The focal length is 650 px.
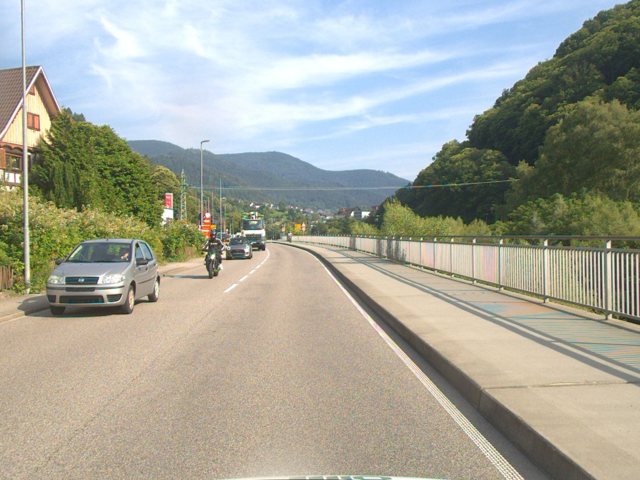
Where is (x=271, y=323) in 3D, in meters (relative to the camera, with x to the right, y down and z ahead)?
(-0.87, 1.41, 11.46)

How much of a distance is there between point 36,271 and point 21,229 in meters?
1.11

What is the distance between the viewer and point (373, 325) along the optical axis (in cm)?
1108

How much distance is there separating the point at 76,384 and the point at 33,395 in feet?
1.61

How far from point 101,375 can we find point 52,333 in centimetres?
367

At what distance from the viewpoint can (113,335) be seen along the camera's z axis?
9.98 m

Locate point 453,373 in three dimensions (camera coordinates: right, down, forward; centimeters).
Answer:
(144, 137, 701)

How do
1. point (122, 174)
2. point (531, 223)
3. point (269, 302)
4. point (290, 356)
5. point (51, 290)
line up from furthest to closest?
1. point (531, 223)
2. point (122, 174)
3. point (51, 290)
4. point (269, 302)
5. point (290, 356)

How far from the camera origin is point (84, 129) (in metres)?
41.6

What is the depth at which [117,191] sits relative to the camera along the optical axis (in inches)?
1594

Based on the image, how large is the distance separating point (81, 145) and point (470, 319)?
34.0 meters

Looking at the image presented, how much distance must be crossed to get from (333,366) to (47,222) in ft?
41.1

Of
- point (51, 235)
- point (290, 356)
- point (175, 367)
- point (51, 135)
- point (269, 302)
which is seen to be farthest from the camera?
point (51, 135)

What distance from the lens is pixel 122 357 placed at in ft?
26.6

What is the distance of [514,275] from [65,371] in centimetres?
975

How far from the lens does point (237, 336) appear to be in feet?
32.5

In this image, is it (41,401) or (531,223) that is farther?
(531,223)

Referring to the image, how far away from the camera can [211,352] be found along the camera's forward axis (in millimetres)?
8453

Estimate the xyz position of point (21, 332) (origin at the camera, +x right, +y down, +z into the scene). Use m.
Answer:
(-4.84, 1.43, 10.37)

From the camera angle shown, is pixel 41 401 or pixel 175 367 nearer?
pixel 41 401

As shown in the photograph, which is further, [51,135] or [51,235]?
[51,135]

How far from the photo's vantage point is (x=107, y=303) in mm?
13047

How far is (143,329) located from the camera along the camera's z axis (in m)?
10.7
